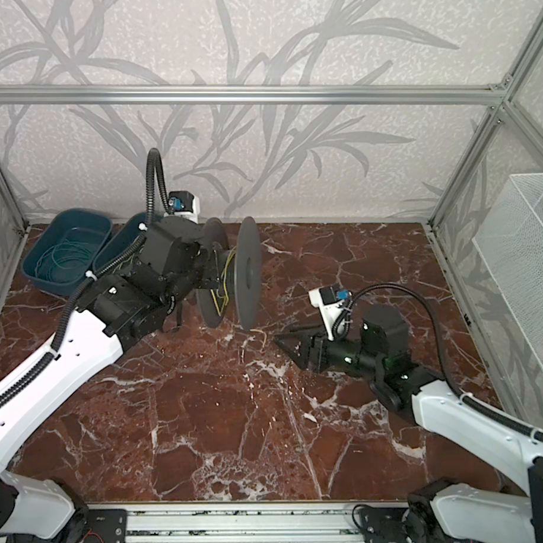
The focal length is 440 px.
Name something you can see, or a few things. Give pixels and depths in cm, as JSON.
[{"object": "aluminium frame rail", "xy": [502, 97], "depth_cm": 96.2}, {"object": "green coiled cable", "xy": [64, 260], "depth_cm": 114.7}]
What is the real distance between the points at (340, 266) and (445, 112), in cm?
44.0
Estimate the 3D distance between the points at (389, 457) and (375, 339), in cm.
31.8
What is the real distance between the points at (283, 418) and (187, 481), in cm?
22.4
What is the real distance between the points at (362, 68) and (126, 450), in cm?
93.0
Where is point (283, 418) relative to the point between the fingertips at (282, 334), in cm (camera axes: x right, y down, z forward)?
1.2, 17.9, 5.6
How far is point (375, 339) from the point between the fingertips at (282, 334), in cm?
19.7
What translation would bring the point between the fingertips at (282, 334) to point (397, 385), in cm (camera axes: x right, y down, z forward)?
13.5, 4.0, -19.5
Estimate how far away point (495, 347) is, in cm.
103.7
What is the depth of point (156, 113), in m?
1.03
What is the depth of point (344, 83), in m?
0.98
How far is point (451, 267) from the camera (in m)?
1.20
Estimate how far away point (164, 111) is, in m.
1.03
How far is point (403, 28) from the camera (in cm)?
88.4
